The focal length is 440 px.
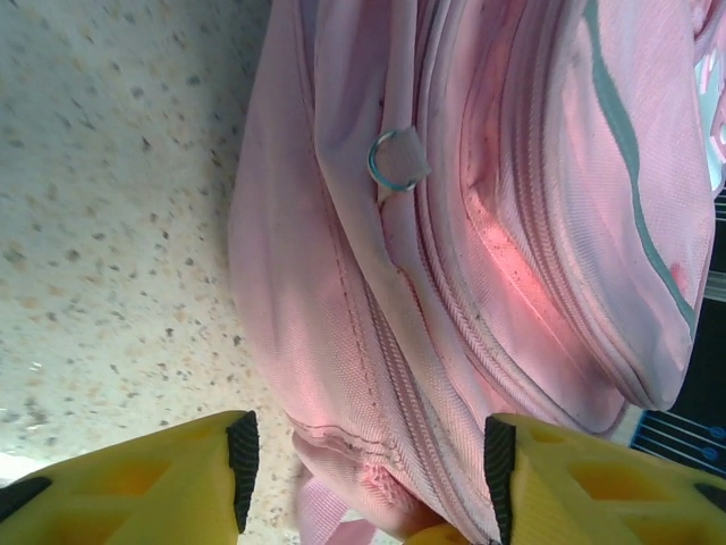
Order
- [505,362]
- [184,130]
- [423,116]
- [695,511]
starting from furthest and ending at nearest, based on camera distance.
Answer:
[184,130] → [505,362] → [423,116] → [695,511]

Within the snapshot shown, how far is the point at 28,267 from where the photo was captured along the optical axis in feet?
0.41

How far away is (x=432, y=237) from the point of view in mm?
107

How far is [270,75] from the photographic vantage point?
0.12 m

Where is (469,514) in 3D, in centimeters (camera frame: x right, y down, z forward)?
(3.2, 7.2, 13.0)

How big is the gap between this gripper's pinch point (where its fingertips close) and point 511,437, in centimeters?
3.0

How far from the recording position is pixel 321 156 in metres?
0.11

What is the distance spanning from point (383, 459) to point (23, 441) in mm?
111

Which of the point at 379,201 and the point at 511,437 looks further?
the point at 379,201

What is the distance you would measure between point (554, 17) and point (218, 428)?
112 millimetres

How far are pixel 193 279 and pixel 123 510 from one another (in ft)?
0.36

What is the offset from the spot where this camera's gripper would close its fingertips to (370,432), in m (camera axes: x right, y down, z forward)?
(0.001, 0.013, 0.037)

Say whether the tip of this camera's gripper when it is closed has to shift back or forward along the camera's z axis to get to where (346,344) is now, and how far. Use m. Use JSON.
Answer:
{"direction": "forward", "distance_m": 0.030}

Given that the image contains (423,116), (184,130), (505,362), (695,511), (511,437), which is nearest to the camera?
(695,511)

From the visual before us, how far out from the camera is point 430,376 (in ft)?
0.38

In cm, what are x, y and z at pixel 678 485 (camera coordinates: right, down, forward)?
(4.4, 3.0, 6.1)

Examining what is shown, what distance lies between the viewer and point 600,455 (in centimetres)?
7.0

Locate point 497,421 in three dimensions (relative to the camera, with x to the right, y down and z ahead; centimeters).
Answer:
(2.6, 2.9, 8.5)

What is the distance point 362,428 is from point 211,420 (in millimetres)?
58

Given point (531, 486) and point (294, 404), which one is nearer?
point (531, 486)

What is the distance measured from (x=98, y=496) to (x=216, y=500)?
0.02m

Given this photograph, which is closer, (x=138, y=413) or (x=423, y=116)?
(x=423, y=116)

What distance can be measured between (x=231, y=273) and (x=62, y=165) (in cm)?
5.8

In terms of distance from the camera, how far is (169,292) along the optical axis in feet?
0.51

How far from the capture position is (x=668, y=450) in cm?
71.8

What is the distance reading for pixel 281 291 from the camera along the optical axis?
13.1 cm

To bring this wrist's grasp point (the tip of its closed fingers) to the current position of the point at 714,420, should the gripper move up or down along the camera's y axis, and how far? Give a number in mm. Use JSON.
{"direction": "down", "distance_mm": 207}
